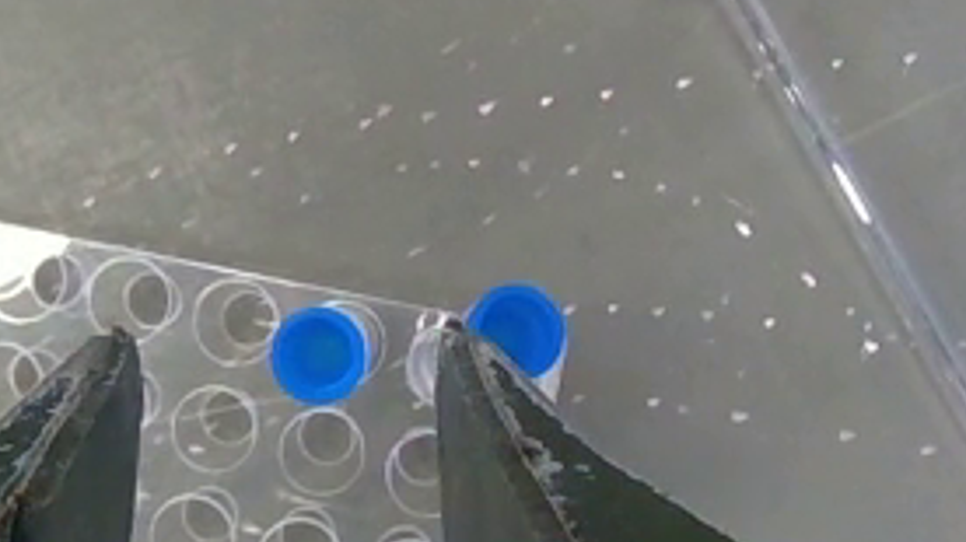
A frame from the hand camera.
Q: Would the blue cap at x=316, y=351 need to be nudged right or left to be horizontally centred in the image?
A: right
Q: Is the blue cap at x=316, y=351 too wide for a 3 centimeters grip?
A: no
